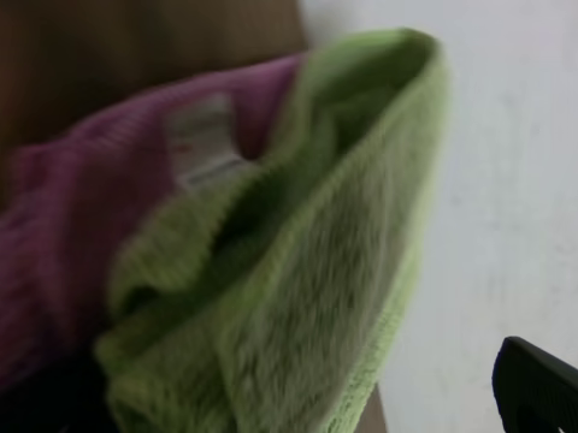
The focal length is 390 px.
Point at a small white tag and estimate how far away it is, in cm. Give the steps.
Pixel: (202, 128)
Edges: (170, 154), (231, 134)
Span in pixels = sqrt((231 - 170)**2 + (154 - 134)**2) = 64 px
Physical span ~ 1.7 cm
Distance from the camera = focal length * physical span / span in pixels = 390 * 1.7 / 64 = 10.4 cm
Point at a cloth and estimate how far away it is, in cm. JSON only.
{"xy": [17, 314], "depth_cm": 7.9}
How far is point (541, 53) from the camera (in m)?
0.181
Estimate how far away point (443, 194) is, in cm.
24.1
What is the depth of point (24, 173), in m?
0.093
